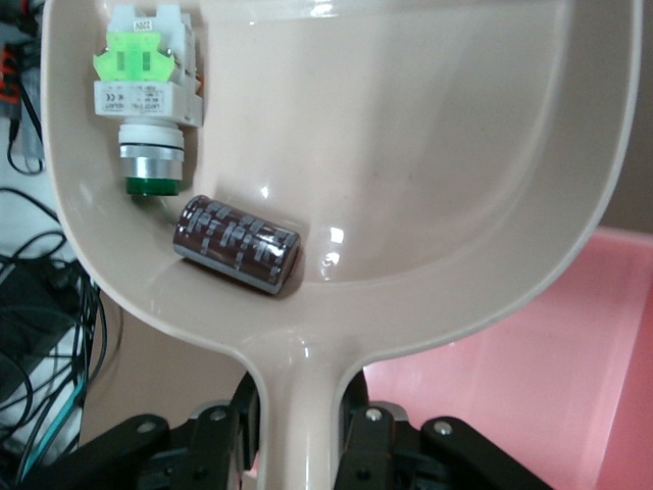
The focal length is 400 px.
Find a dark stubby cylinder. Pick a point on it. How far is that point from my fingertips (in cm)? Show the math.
Where the fingertips would meet: pixel (304, 399), depth: about 16.4 cm
Dark stubby cylinder: pixel (246, 247), depth: about 18.1 cm
Ahead = object depth - fingertip depth = 18.1 - 16.4 = 1.7 cm
Right of the fingertips: about -2.8 cm
Down from the fingertips: about -6.3 cm
Straight-line distance = sqrt(ahead^2 + right^2 + down^2) = sqrt(1.7^2 + (-2.8)^2 + (-6.3)^2) = 7.1 cm
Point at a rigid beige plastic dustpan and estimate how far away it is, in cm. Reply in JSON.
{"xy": [436, 142], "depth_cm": 18.7}
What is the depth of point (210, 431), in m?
0.108
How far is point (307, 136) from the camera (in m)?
0.195
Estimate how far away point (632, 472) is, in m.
0.319
